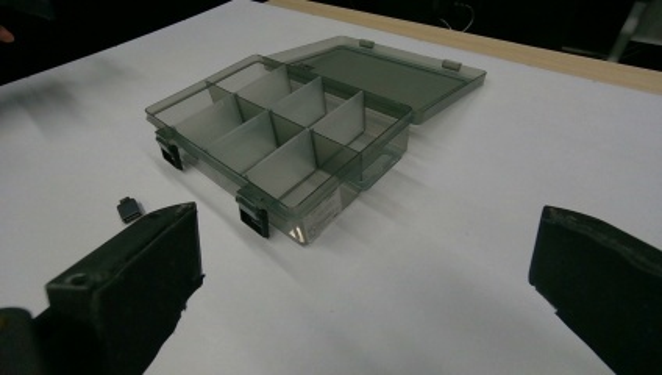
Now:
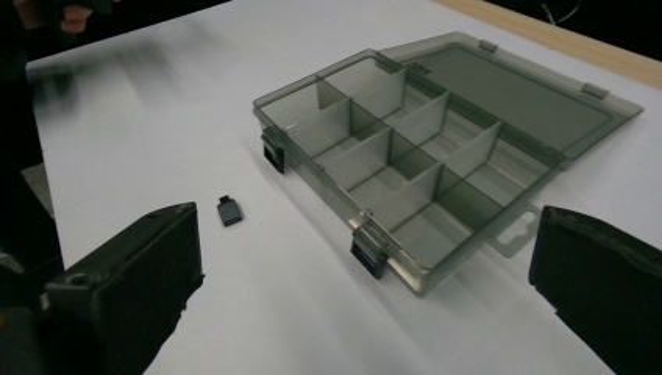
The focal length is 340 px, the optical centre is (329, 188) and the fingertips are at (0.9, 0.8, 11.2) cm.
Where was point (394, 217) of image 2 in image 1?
[279, 186]
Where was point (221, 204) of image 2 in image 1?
[121, 205]
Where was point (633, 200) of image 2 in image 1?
[481, 141]
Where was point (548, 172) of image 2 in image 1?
[396, 122]
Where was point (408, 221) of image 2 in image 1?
[294, 188]
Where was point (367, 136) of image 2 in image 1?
[248, 120]
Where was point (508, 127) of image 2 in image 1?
[368, 94]
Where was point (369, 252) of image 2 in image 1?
[250, 212]
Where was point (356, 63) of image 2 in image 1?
[246, 68]
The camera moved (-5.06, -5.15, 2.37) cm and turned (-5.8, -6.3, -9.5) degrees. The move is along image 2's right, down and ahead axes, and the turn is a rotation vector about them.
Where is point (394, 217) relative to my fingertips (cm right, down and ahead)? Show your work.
In image 1: (279, 186)
Lens distortion: small
With the camera's turn undone = (279, 186) rotated by (5.8, 6.3, 9.5) degrees = (320, 147)
Parallax in x = 320 - 394 = -74 px
Pixels from centre = 320 - 329 = -9 px
Depth = (focal length * move right - pixels from centre * move ahead) / parallax = (340 * (-5.06) - (-9) * 2.37) / (-74) = (-1720.4 - (-21.33)) / (-74) = -1699.07 / (-74) = 23.0 cm
Right of the camera = (x - centre x) * depth / focal length = (394 - 329) * 23.0 / 340 = 4.4 cm
Down from the camera = (y - centre y) * depth / focal length = (217 - 188) * 23.0 / 340 = 2.0 cm
From the fingertips = (right, down, depth) - fingertips = (4.4, 2.0, 23.0) - (0.9, 0.8, 11.2) = (3.5, 1.2, 11.8) cm
Would closing now pinch that exact spot? no
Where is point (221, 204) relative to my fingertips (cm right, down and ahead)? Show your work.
In image 1: (121, 205)
Lens distortion: small
With the camera's turn undone = (121, 205) rotated by (5.8, 6.3, 9.5) degrees = (171, 141)
Parallax in y = 141 - 204 = -63 px
Pixels from centre = 141 - 188 = -47 px
Depth = (focal length * move down - pixels from centre * move ahead) / parallax = (340 * (-5.15) - (-47) * 2.37) / (-63) = (-1751 - (-111.39)) / (-63) = -1639.61 / (-63) = 26.0 cm
Right of the camera = (x - centre x) * depth / focal length = (221 - 329) * 26.0 / 340 = -8.3 cm
Down from the camera = (y - centre y) * depth / focal length = (204 - 188) * 26.0 / 340 = 1.2 cm
From the fingertips = (right, down, depth) - fingertips = (-8.3, 1.2, 26.0) - (0.9, 0.8, 11.2) = (-9.2, 0.4, 14.8) cm
Would closing now pinch that exact spot? no
